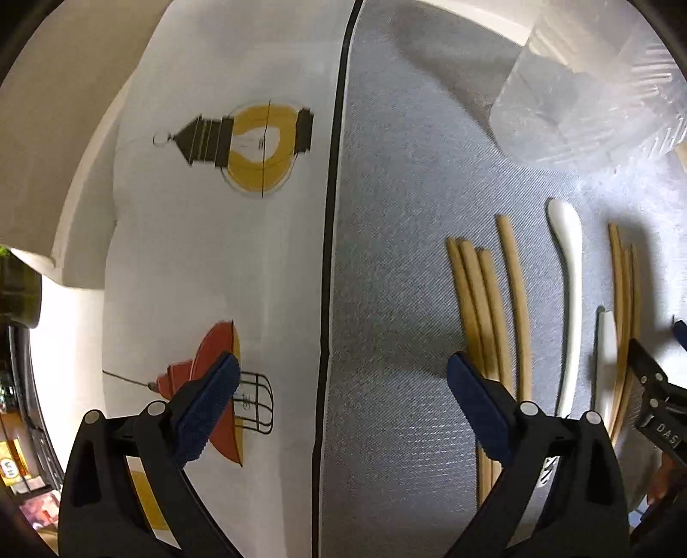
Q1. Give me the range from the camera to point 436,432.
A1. 10.4cm.

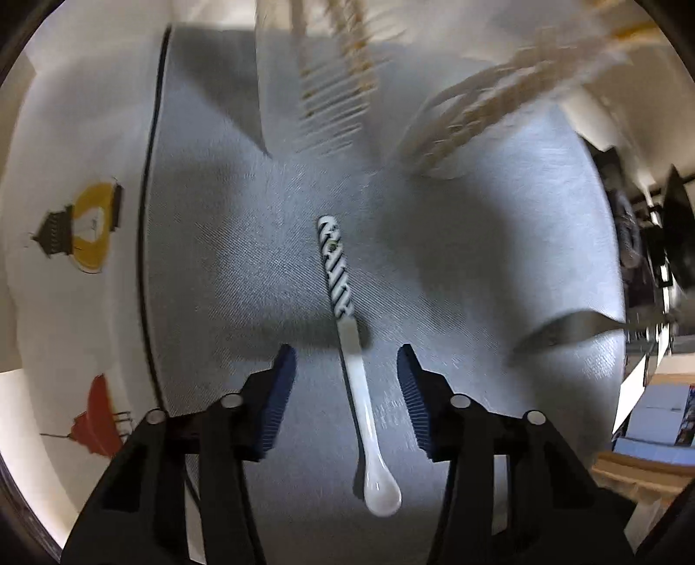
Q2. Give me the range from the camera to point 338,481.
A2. 12.9cm.

